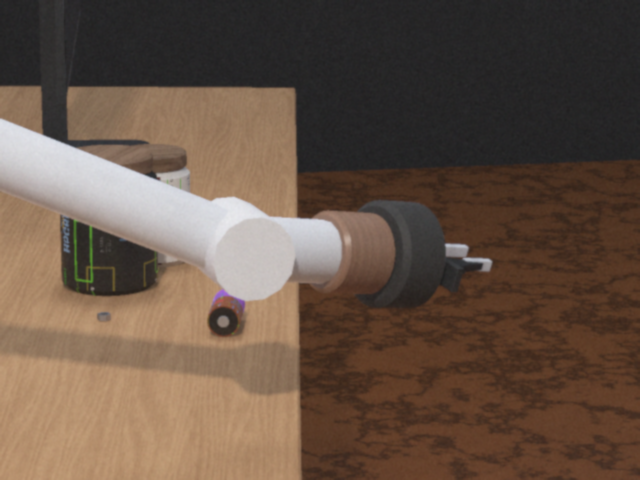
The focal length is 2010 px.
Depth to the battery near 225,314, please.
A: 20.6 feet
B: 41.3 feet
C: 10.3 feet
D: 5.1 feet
D
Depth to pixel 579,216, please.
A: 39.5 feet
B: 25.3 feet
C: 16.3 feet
C
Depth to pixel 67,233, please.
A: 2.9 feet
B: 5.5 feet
B
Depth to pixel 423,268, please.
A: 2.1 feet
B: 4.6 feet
B
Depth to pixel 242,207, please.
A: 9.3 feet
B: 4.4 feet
B
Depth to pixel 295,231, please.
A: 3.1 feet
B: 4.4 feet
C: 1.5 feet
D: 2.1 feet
B
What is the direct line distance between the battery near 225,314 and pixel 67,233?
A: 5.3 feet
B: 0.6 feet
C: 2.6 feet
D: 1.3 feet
B
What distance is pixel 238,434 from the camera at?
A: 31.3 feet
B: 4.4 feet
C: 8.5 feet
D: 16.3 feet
B
